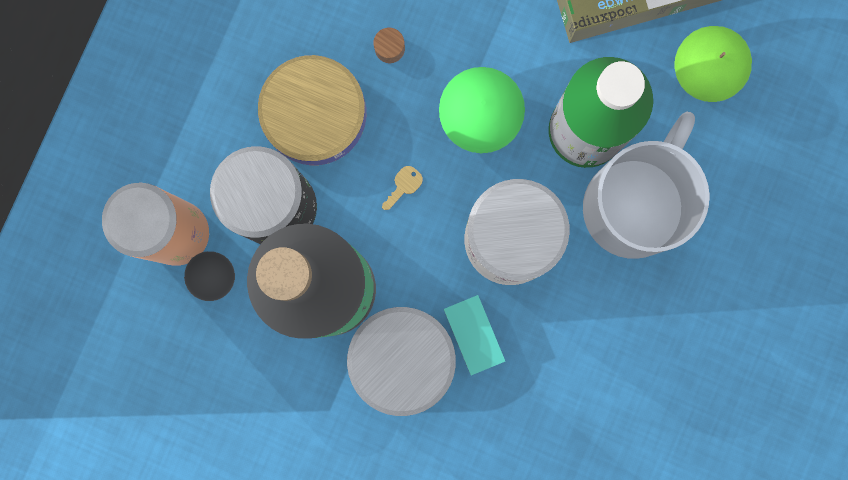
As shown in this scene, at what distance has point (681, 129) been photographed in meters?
0.919

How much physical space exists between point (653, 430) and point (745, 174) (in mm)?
220

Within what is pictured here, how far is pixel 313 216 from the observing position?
3.212 feet

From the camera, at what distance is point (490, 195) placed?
34.94 inches

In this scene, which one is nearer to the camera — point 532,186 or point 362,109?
point 532,186

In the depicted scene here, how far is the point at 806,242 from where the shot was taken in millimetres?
993

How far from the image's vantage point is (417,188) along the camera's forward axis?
99.6 cm

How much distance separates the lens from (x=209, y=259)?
962 mm

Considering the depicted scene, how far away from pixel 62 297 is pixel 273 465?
219mm

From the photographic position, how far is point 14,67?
4.889ft

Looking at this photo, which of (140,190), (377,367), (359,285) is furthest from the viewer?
(377,367)

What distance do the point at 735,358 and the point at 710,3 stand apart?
0.290 m

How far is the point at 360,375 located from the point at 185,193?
0.209 m

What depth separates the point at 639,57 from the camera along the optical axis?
39.55 inches

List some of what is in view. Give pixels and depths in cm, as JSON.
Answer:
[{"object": "bottle", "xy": [600, 111], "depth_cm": 83.6}, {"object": "can", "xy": [312, 110], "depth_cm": 96.9}]

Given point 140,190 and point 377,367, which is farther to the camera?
point 377,367

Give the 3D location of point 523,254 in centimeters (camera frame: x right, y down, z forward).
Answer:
(7.2, 1.0, 88.4)

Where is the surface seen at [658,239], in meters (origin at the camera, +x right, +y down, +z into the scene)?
(0.189, 0.000, 0.990)
